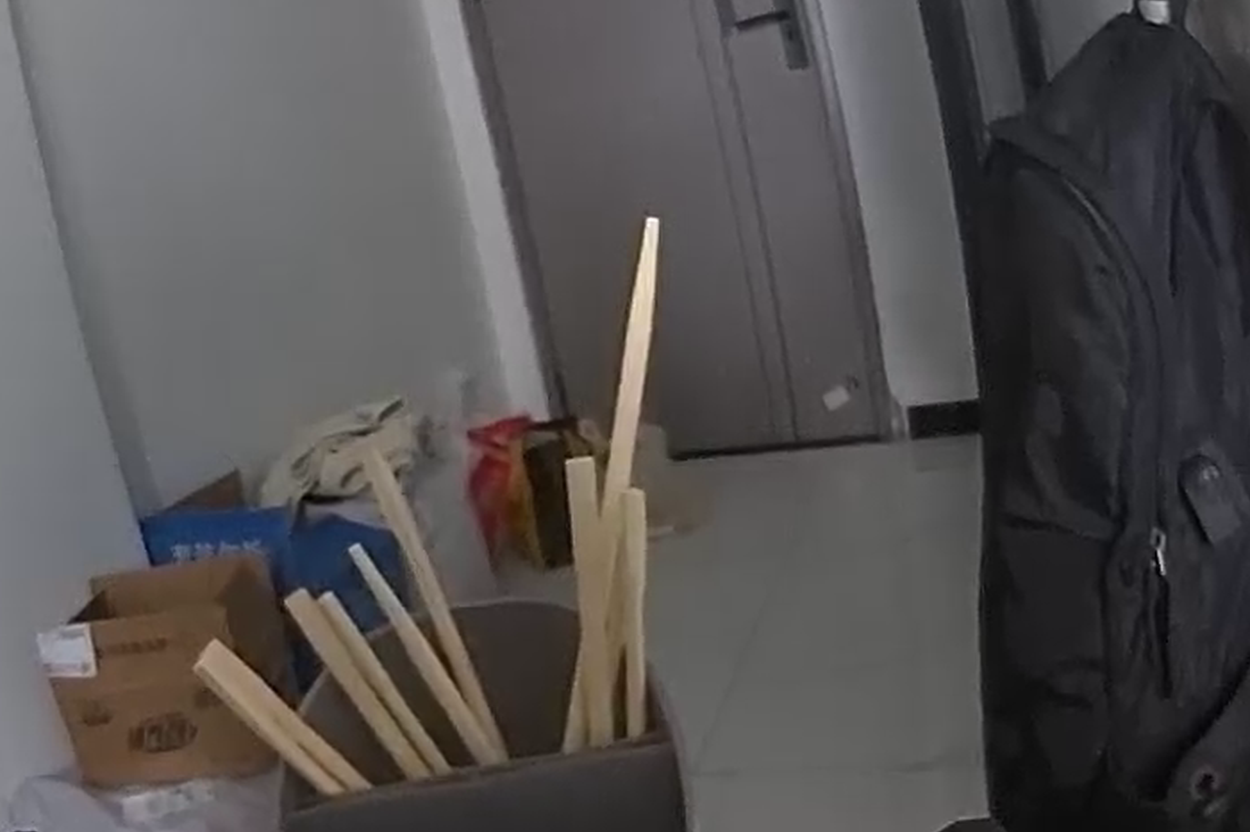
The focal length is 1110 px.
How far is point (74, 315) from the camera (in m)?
1.425
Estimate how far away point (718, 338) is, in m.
2.564
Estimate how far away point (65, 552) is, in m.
1.384
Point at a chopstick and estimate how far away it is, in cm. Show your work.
Pixel: (236, 686)
Endpoints: (202, 653), (349, 794)
Apparent span = √((349 − 202)² + (794 − 653)²) = 204 px
Physical span ≈ 5.7 cm
Distance from the camera = focal length × physical span ÷ apparent span = 1110 × 5.7 ÷ 204 = 31.0 cm
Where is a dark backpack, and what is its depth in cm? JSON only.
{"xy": [1140, 599], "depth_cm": 42.3}
